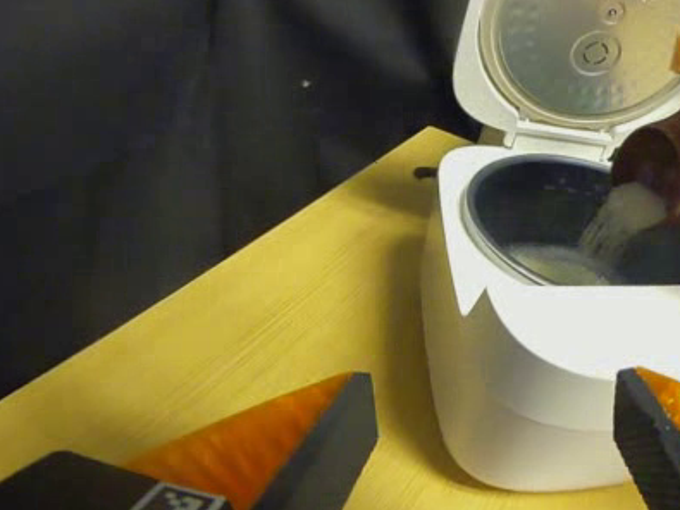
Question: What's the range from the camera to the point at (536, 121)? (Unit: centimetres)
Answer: ~44.6 centimetres.

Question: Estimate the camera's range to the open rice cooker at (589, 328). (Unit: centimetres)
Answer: ~23.6 centimetres.

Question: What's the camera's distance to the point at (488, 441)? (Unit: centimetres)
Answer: ~29.2 centimetres.

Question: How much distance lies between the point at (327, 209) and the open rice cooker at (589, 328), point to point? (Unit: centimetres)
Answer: ~42.4 centimetres.

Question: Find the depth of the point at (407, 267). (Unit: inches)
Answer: ~21.8 inches.

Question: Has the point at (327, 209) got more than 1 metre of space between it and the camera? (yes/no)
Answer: No.

